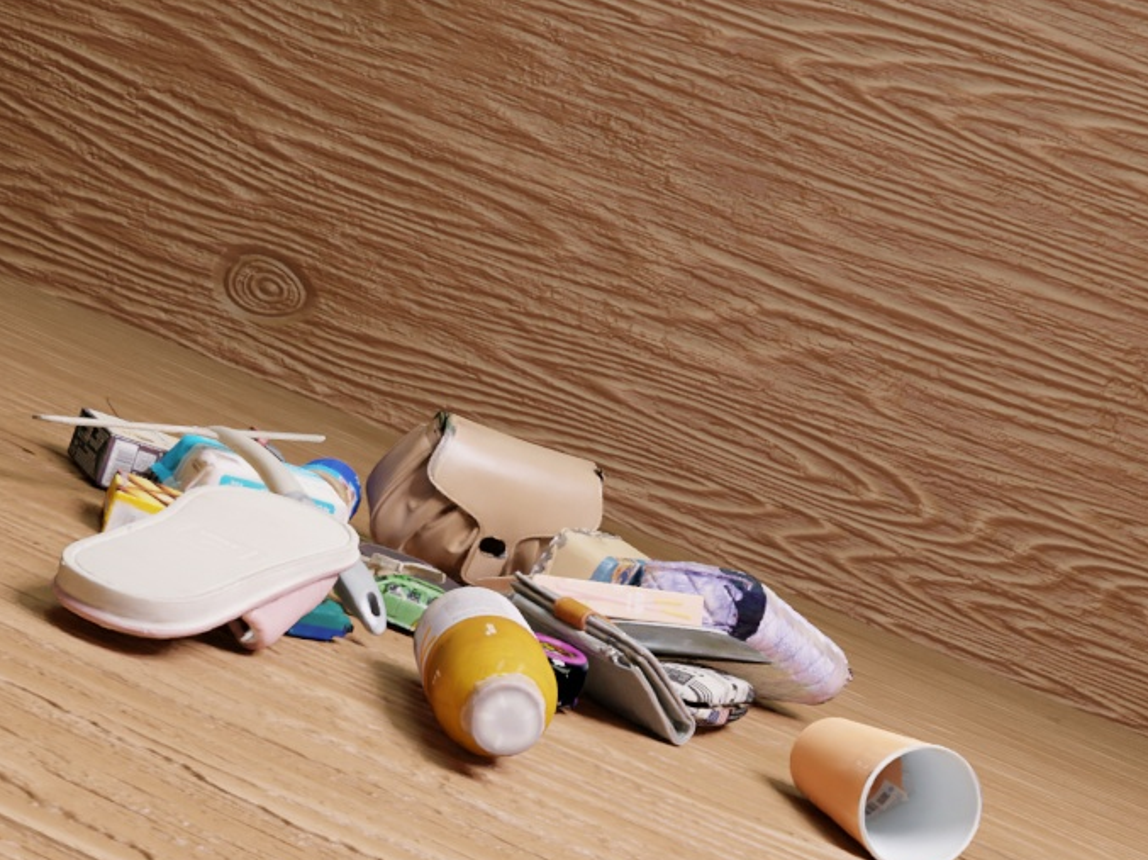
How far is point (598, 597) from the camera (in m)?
1.181
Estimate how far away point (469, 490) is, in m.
1.319
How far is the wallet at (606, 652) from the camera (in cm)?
105.1
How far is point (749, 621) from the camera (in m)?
1.289
